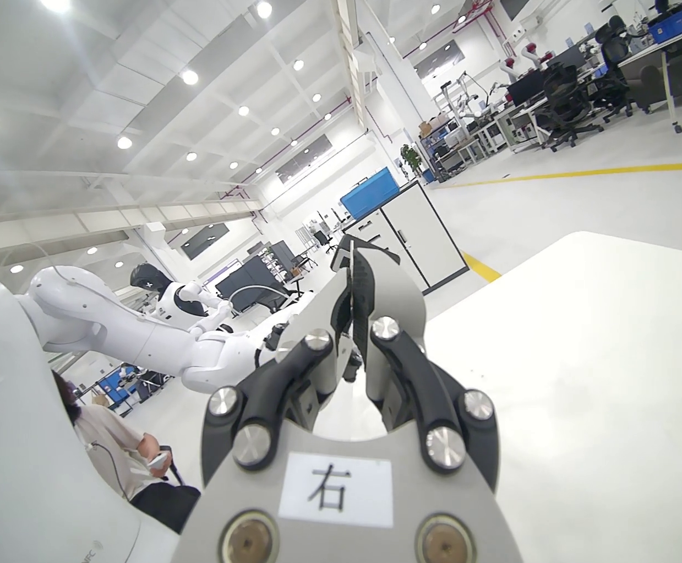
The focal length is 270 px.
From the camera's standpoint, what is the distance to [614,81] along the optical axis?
9.250 feet

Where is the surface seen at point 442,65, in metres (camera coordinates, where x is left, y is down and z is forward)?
(-2.321, -4.897, 5.528)

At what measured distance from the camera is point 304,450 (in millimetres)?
60

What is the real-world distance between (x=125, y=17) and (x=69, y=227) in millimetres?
3010

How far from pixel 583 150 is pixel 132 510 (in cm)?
444.2

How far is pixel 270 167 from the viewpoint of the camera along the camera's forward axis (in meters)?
6.103

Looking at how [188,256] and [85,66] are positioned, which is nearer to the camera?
[85,66]

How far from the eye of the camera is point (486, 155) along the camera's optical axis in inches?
211.34

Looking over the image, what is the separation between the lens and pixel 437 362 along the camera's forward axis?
0.501m

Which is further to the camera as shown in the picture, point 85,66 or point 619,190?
point 85,66

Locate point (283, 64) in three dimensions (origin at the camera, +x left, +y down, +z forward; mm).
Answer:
(883, -3392, 3799)

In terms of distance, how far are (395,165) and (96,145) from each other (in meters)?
5.400

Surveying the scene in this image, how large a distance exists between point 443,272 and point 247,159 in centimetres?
543.5

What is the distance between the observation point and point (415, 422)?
0.067 metres

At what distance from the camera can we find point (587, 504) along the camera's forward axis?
21.5 cm

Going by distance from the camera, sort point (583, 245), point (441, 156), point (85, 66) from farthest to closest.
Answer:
point (441, 156) > point (85, 66) > point (583, 245)

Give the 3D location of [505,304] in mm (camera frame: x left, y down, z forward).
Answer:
(-316, 43, 504)

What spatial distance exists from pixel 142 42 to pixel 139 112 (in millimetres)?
1007

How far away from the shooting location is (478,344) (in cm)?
47.0

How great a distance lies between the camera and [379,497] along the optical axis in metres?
0.051

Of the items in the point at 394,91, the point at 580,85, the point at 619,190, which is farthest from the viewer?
the point at 394,91

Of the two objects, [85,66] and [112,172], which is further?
[112,172]

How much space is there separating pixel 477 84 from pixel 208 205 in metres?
6.567
